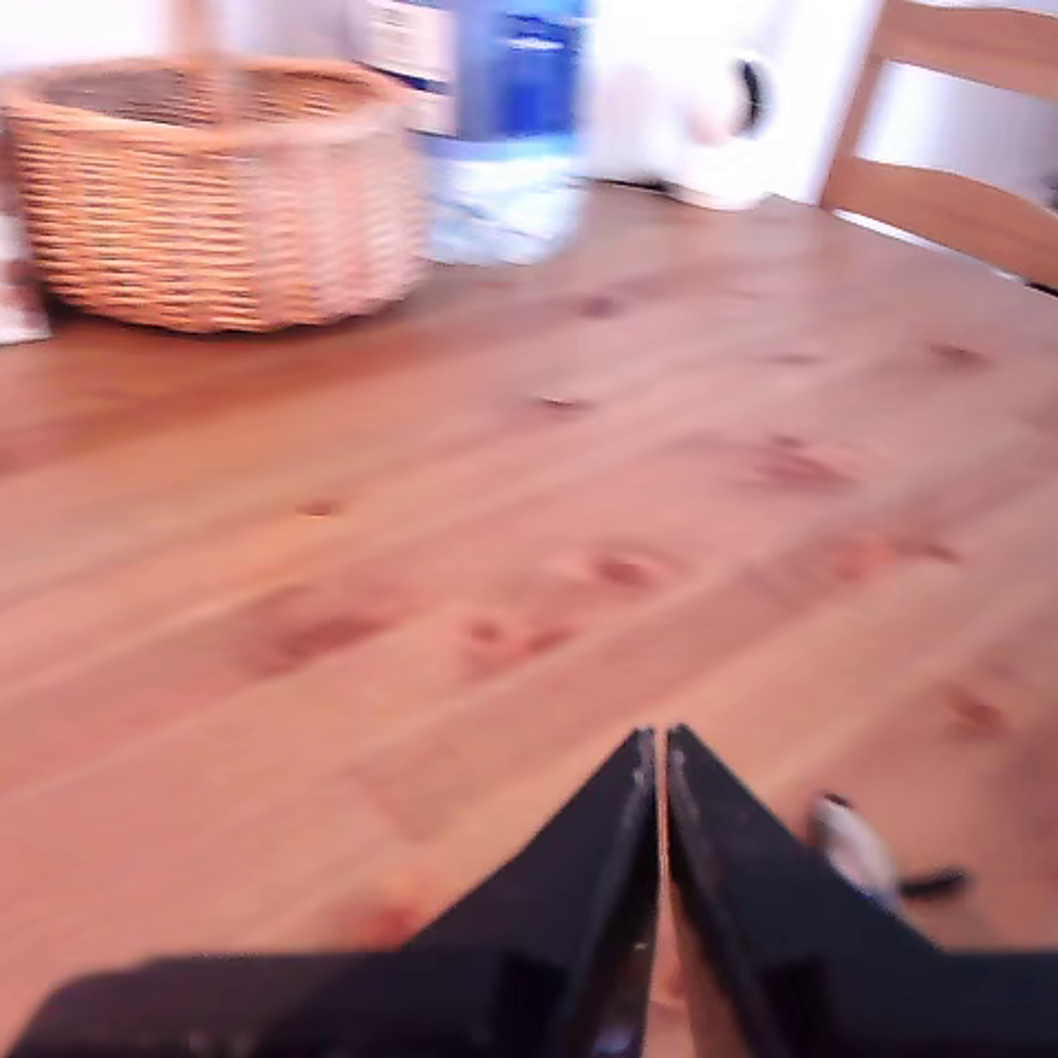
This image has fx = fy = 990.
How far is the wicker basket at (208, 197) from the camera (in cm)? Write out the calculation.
Physical size ≈ 13.4 cm
Edge pixels: (211, 62), (211, 329)
Apparent size = 329 - 62 = 267 px
Distance from the camera = focal length * physical size / apparent size = 990 * 13.4 / 267 = 49.7 cm
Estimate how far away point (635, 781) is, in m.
0.114
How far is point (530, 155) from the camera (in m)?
0.593
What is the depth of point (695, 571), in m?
0.397
